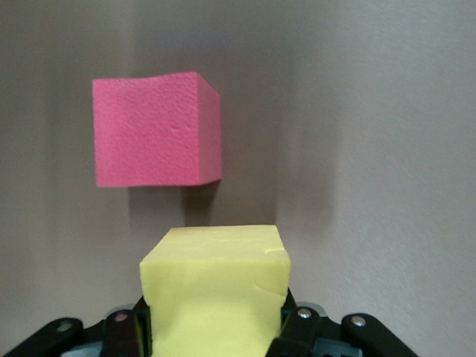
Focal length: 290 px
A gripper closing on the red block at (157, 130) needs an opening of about 77 mm.
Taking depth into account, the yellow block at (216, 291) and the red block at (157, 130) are 86 mm apart.
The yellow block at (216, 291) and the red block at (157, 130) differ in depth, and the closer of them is the yellow block.
